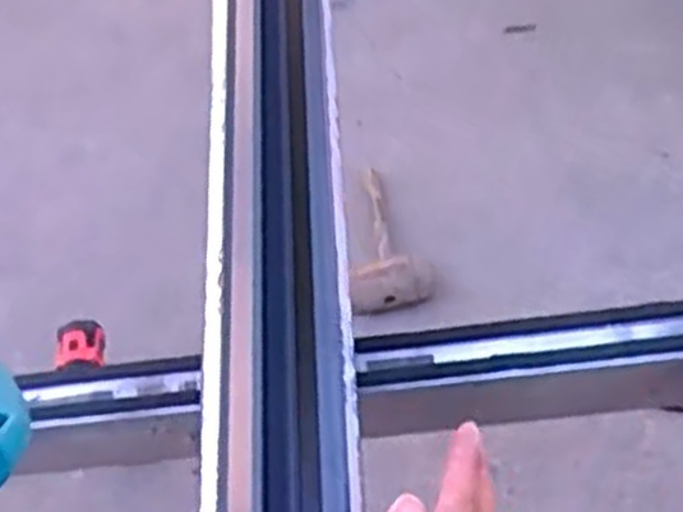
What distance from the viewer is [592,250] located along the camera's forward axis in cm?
168.4

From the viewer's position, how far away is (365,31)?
2135 millimetres

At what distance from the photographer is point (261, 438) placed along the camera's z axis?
53.3 cm

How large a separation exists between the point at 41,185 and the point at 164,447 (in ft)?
4.569

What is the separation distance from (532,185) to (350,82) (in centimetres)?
45.8

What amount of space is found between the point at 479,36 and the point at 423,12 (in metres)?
0.147

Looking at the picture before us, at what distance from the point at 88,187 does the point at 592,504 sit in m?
1.144

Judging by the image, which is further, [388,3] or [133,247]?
[388,3]

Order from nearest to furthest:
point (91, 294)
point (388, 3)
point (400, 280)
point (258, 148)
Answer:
1. point (258, 148)
2. point (400, 280)
3. point (91, 294)
4. point (388, 3)

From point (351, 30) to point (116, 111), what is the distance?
0.528 metres

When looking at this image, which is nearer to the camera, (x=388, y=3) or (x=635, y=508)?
(x=635, y=508)

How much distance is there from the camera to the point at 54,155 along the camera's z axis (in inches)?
80.56

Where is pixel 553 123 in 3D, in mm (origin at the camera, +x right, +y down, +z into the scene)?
(413, -259, 1907)

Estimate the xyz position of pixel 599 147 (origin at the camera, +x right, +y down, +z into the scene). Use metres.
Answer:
(0.486, -0.205, 1.840)

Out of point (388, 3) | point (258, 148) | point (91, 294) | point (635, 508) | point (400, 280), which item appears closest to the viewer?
point (258, 148)

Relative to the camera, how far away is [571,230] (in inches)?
67.67

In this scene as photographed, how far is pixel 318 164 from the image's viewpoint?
0.623 metres

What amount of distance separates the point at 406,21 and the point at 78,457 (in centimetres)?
162.2

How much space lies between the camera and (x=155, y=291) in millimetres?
1925

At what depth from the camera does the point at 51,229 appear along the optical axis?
1.960 meters

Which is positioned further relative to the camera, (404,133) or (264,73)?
(404,133)

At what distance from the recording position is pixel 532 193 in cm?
179.0

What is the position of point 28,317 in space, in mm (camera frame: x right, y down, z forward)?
(-587, 115, 1883)
